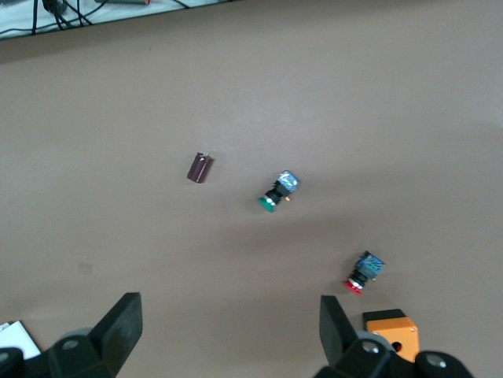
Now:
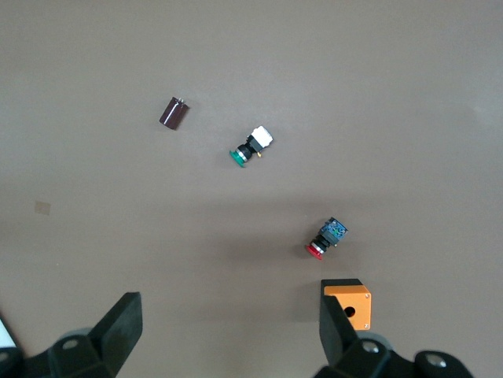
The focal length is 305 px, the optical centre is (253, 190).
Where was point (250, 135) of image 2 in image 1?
[276, 180]
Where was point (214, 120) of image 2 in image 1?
[239, 169]
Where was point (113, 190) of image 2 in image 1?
[149, 245]
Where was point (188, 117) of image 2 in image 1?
[213, 169]
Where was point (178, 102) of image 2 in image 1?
[203, 157]
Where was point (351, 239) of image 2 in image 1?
[389, 272]
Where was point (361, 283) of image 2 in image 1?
[404, 315]
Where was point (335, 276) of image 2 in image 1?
[377, 309]
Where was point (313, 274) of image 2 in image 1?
[354, 308]
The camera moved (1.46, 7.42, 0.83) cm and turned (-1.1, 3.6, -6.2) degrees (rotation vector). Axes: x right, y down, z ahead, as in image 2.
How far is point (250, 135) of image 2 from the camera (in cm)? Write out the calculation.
Same point in image 1: (276, 180)
Lens distortion: small
Without the rotation = (276, 180) rotated by (1.1, -3.6, 6.2) degrees = (258, 176)
Parallax in y = 176 - 135 = 41 px
Pixels from centre = 176 - 190 = -14 px
Depth = (focal length * move down - pixels from centre * move ahead) / parallax = (305 * 7.42 - (-14) * 0.83) / 41 = (2263.1 - (-11.62)) / 41 = 2274.72 / 41 = 55.5 cm
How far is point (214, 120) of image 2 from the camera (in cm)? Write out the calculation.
Same point in image 1: (239, 169)
Lens distortion: small
Without the rotation = (239, 169) rotated by (1.1, -3.6, 6.2) degrees = (222, 161)
Parallax in y = 161 - 120 = 41 px
Pixels from centre = 161 - 190 = -29 px
Depth = (focal length * move down - pixels from centre * move ahead) / parallax = (305 * 7.42 - (-29) * 0.83) / 41 = (2263.1 - (-24.07)) / 41 = 2287.17 / 41 = 55.8 cm
